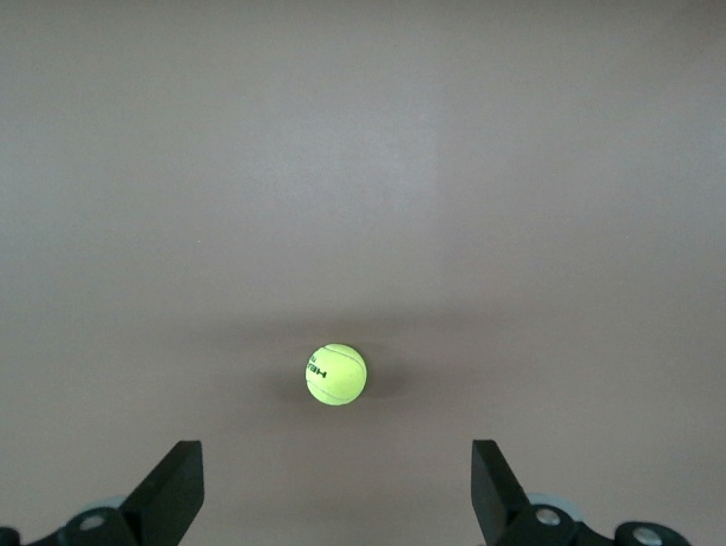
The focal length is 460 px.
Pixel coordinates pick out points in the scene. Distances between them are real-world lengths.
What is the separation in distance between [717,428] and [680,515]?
118 mm

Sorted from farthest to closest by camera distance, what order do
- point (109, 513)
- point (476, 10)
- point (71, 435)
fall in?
1. point (71, 435)
2. point (476, 10)
3. point (109, 513)

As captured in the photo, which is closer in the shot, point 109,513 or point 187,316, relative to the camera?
point 109,513

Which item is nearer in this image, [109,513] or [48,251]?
[109,513]

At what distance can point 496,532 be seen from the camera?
122 mm

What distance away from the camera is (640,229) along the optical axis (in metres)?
0.521

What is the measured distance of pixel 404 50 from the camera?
19.63 inches

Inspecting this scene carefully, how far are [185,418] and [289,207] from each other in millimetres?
276

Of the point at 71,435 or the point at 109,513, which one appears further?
the point at 71,435

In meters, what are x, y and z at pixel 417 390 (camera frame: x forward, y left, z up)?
(0.536, -0.064, -0.138)

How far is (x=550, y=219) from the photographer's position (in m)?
0.518

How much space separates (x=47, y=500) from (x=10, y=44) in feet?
1.703

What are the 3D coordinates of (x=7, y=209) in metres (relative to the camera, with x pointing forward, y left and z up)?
(0.511, 0.397, 0.071)

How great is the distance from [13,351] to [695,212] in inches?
31.64

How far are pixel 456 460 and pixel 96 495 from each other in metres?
0.433

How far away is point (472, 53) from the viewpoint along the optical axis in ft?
1.640

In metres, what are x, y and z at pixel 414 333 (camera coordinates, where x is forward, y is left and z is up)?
(0.530, -0.060, -0.070)

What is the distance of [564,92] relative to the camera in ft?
1.657

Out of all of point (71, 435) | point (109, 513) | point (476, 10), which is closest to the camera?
point (109, 513)

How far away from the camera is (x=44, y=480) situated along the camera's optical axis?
1.777ft

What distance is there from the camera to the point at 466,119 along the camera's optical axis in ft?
1.662

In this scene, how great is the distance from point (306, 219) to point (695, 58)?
0.469 meters

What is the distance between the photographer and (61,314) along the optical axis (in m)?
0.523
